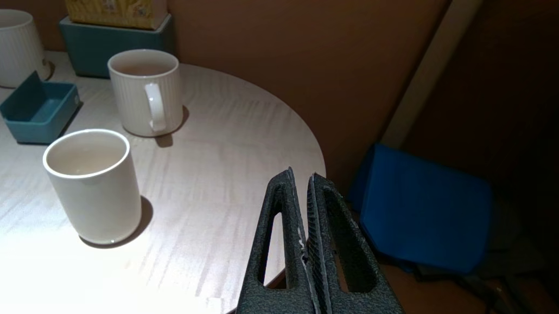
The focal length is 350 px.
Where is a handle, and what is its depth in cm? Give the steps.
Pixel: (159, 123)
Edge pixels: (151, 83), (159, 131)
Span in pixels = sqrt((159 - 151)^2 + (131 - 83)^2) = 49 px
Actual span: about 6.4 cm
Distance = focal length * actual span / span in pixels = 350 * 6.4 / 49 = 45.7 cm
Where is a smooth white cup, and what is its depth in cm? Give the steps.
Pixel: (87, 159)
Edge pixels: (76, 131), (124, 238)
Span in pixels = sqrt((124 - 76)^2 + (238 - 131)^2) = 117 px
Actual span: about 11.7 cm
Distance = focal length * actual span / span in pixels = 350 * 11.7 / 117 = 35.0 cm
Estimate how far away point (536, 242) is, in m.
0.770
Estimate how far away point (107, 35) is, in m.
0.578
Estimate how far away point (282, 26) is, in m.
0.687
